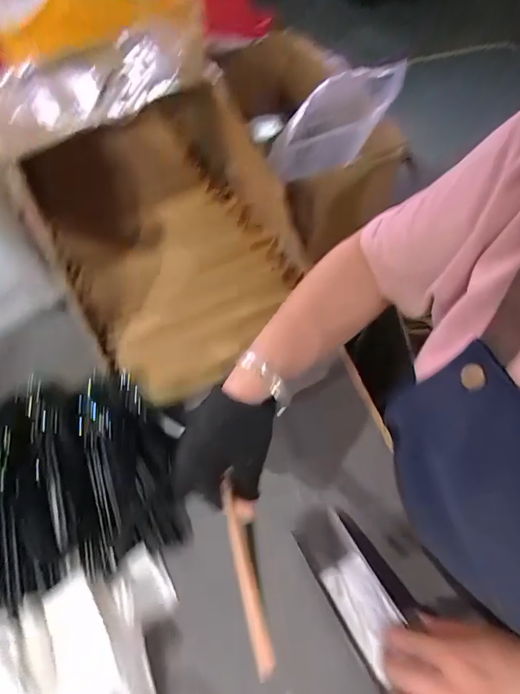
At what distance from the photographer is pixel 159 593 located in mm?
405

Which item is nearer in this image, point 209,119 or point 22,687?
point 22,687

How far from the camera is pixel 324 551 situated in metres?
0.420

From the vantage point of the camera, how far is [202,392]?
0.504 meters

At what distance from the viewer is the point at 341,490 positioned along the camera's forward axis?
0.454 meters

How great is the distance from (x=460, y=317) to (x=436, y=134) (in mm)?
585

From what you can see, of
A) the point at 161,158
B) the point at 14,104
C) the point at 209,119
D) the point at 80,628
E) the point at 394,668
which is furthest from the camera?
the point at 161,158

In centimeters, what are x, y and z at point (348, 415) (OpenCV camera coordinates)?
(12.3, 9.5, 54.8)

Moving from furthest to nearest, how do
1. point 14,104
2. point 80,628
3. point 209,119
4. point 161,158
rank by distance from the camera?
point 161,158
point 209,119
point 14,104
point 80,628

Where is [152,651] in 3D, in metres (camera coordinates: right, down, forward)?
(-0.105, 0.296, 0.384)

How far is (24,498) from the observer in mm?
409

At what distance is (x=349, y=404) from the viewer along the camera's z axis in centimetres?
54.8

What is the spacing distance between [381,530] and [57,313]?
50.7 centimetres

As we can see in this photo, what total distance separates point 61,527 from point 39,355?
0.906ft

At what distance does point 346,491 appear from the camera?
0.453 meters

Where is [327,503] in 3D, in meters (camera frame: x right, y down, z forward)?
(0.077, 0.177, 0.447)

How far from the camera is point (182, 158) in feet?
2.286

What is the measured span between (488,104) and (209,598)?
0.888 meters

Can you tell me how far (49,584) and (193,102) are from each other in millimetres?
612

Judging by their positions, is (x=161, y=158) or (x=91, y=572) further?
(x=161, y=158)

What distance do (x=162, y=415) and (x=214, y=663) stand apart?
0.257 meters

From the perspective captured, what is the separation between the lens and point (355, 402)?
0.546 m

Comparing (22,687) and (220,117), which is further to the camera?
(220,117)
